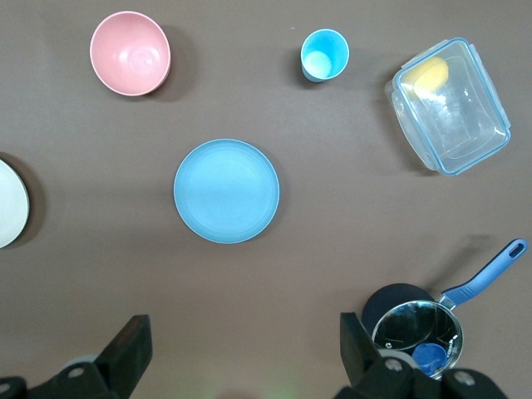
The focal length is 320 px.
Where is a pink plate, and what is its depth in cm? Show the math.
Position in the image: (130, 47)
Edge pixels: (90, 53), (169, 53)
Span in the image = 169 - 90 = 79 px
True span ≈ 13.4 cm
Depth = focal length × true span / span in the image = 320 × 13.4 / 79 = 54.3 cm
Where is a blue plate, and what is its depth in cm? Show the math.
Position in the image: (226, 184)
Edge pixels: (174, 191), (278, 191)
Span in the image = 278 - 174 = 104 px
True span ≈ 19.9 cm
Depth = focal length × true span / span in the image = 320 × 19.9 / 104 = 61.2 cm
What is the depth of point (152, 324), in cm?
67.0
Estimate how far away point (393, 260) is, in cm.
65.1
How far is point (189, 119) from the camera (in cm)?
60.8
